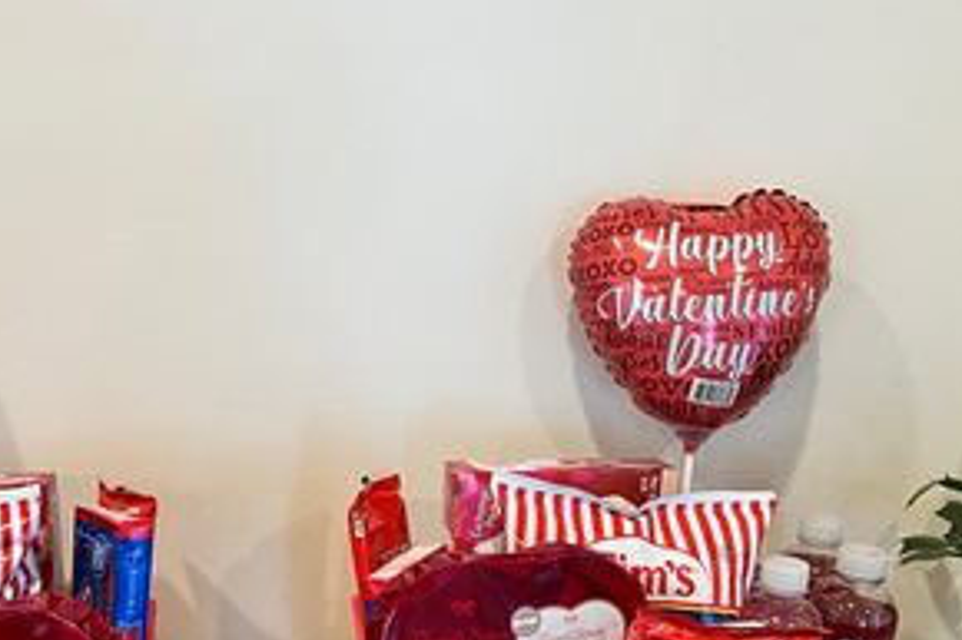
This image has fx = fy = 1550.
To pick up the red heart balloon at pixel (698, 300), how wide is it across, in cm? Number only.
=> 18
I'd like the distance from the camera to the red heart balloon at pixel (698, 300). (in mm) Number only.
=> 1065
